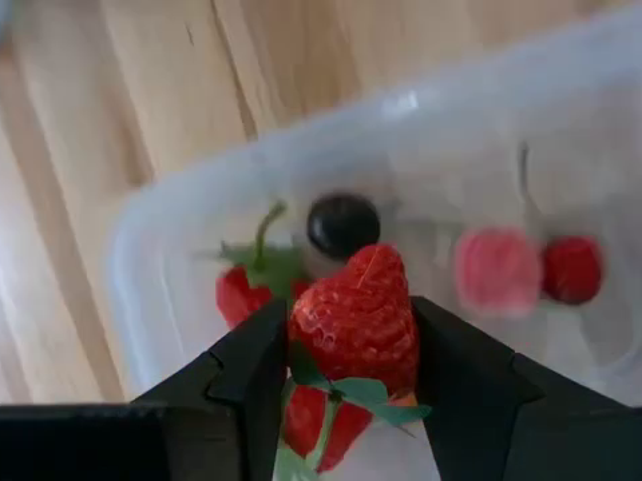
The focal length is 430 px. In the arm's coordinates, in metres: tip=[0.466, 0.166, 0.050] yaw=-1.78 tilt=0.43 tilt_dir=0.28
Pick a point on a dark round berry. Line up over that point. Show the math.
Dark round berry: at (343, 223)
Spot straight below the gripper: (354, 320)
Error right in the image ~ -0.010 m
Error up in the image ~ 0.028 m
Image right, in the arm's axes = (cos(yaw), sin(yaw)) = (cos(-1.78), sin(-1.78)) = (-0.208, -0.978)
Image up, in the arm's axes = (-sin(yaw), cos(yaw)) = (0.978, -0.208)
Move = error right * image right + error up * image up = -0.010 * (-0.208, -0.978) + 0.028 * (0.978, -0.208) = (0.029, 0.004) m
Goal = tip + move = (0.466, 0.166) + (0.029, 0.004) = (0.495, 0.170) m
Length of the move = sqrt(0.029**2 + 0.004**2) = 0.029 m
Already lined up (within 0.02 m)? 0.029 >= 0.02, so no
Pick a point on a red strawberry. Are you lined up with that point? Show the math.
Red strawberry: at (351, 314)
Spot straight below the gripper: (354, 320)
Error right in the image ~ 0.002 m
Error up in the image ~ 0.004 m
Image right, in the arm's axes = (cos(yaw), sin(yaw)) = (cos(-1.78), sin(-1.78)) = (-0.208, -0.978)
Image up, in the arm's axes = (-sin(yaw), cos(yaw)) = (0.978, -0.208)
Move = error right * image right + error up * image up = 0.002 * (-0.208, -0.978) + 0.004 * (0.978, -0.208) = (0.003, -0.003) m
Goal = tip + move = (0.466, 0.166) + (0.003, -0.003) = (0.469, 0.163) m
Length of the move = sqrt(0.003**2 + (-0.003)**2) = 0.004 m
Lined up (within 0.02 m)? 0.004 < 0.02, so yes
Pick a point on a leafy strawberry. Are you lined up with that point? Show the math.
Leafy strawberry: at (241, 289)
Spot straight below the gripper: (354, 320)
Error right in the image ~ -0.046 m
Error up in the image ~ 0.005 m
Image right, in the arm's axes = (cos(yaw), sin(yaw)) = (cos(-1.78), sin(-1.78)) = (-0.208, -0.978)
Image up, in the arm's axes = (-sin(yaw), cos(yaw)) = (0.978, -0.208)
Move = error right * image right + error up * image up = -0.046 * (-0.208, -0.978) + 0.005 * (0.978, -0.208) = (0.014, 0.044) m
Goal = tip + move = (0.466, 0.166) + (0.014, 0.044) = (0.480, 0.210) m
Length of the move = sqrt(0.014**2 + 0.044**2) = 0.046 m
Lined up (within 0.02 m)? 0.046 >= 0.02, so no
